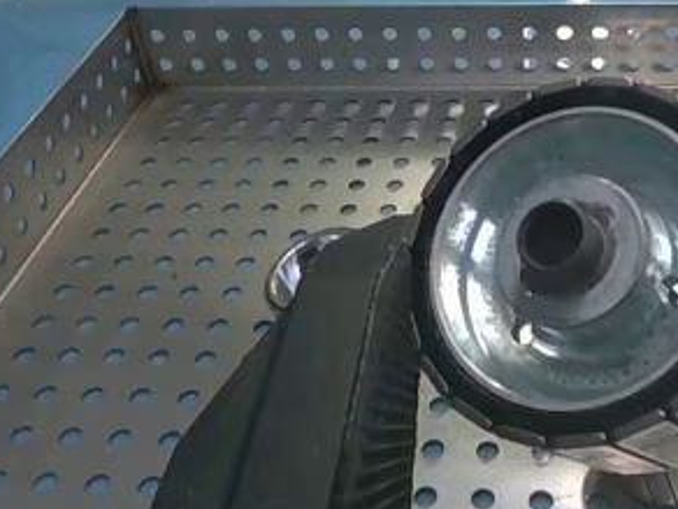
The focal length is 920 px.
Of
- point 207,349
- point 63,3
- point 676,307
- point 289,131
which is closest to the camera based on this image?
point 676,307

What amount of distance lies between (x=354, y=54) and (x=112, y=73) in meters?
0.099

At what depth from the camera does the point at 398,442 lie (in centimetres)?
8.6

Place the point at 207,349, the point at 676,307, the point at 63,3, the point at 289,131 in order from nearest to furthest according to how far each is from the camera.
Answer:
1. the point at 676,307
2. the point at 207,349
3. the point at 289,131
4. the point at 63,3

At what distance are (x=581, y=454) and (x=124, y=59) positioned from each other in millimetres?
343

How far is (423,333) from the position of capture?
100 millimetres

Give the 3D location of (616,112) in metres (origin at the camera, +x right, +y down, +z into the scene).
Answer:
(0.032, -0.016, 0.101)

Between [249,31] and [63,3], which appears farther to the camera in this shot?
[63,3]

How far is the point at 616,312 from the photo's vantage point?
0.304ft

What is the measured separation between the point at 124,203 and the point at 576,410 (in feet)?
0.915

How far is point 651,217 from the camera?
0.311 ft

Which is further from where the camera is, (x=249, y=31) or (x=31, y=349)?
(x=249, y=31)

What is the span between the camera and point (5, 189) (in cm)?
32.5

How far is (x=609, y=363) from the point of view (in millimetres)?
91

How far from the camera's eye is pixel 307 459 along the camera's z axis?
6.7 cm

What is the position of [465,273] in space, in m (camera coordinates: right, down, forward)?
(0.015, 0.002, 0.103)

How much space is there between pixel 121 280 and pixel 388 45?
0.146 metres

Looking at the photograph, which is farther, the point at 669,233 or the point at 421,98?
the point at 421,98

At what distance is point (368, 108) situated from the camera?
370mm

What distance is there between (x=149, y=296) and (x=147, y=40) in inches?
5.59

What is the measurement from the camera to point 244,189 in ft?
1.133

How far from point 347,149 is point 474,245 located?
251 millimetres

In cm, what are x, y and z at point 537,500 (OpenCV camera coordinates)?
(4.9, 6.1, 22.6)
